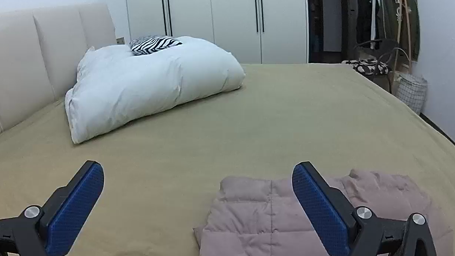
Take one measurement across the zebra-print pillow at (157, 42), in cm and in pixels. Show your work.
Physical size ≈ 23.9 cm
Edges: (130, 48), (176, 39)
Apparent size = sqrt((176 - 130)^2 + (48 - 39)^2) = 47 px
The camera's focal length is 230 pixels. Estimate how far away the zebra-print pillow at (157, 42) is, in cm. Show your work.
Distance from the camera = focal length * physical size / apparent size = 230 * 23.9 / 47 = 117.0 cm
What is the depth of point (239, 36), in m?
2.182
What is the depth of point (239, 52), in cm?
223.4
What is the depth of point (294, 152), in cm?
62.1
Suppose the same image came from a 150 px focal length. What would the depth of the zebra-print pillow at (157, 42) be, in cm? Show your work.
Distance from the camera = focal length * physical size / apparent size = 150 * 23.9 / 47 = 76.3 cm
